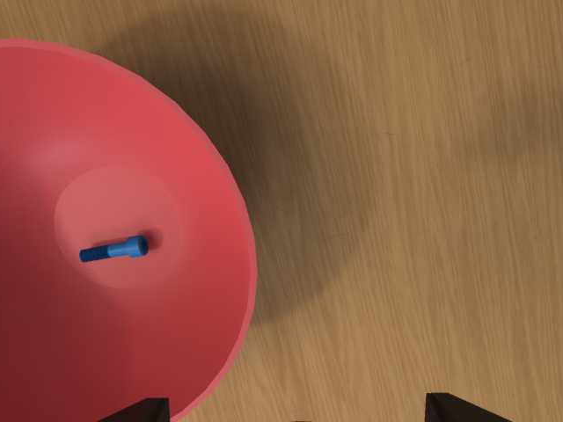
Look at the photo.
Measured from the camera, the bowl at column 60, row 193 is 240 mm away.
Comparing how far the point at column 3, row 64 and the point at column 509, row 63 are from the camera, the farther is the point at column 509, row 63.
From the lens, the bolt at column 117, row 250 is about 235 mm away.
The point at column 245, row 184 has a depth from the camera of 237 mm.
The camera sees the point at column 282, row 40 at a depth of 220 mm.
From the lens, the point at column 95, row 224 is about 243 mm away.
